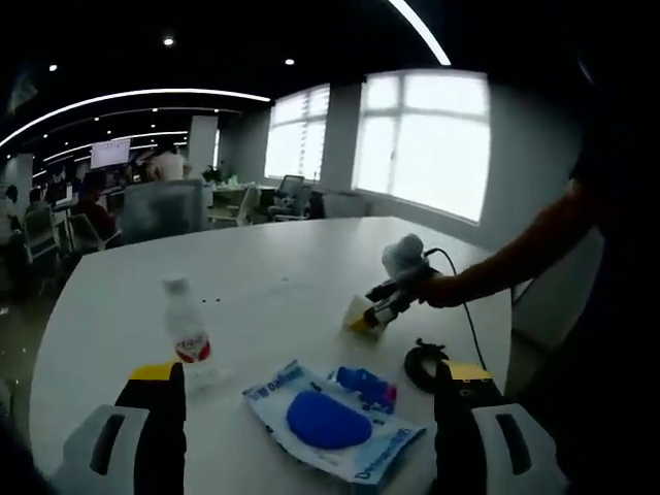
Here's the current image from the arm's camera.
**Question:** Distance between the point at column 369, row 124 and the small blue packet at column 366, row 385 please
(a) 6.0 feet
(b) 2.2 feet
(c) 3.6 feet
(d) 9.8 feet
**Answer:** (d) 9.8 feet

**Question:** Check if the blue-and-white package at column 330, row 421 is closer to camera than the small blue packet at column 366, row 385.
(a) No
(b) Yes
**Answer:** (b) Yes

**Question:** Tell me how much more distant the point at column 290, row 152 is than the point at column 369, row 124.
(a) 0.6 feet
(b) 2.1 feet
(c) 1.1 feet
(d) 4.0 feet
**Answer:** (d) 4.0 feet

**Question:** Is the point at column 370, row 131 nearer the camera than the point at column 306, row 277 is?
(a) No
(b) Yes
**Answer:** (a) No

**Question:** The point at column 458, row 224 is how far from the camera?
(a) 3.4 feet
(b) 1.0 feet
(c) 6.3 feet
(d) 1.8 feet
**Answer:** (c) 6.3 feet

